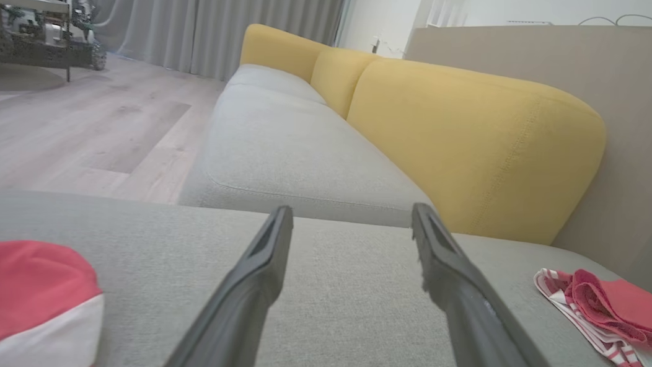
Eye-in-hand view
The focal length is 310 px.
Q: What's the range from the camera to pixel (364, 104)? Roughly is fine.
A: 138 centimeters
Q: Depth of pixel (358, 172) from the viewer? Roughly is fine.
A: 71 centimeters
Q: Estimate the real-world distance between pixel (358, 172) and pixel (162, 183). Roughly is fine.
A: 78 centimeters
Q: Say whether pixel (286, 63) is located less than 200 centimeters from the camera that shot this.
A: no
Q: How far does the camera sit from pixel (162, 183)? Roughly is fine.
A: 112 centimeters
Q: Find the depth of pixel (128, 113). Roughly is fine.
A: 164 centimeters
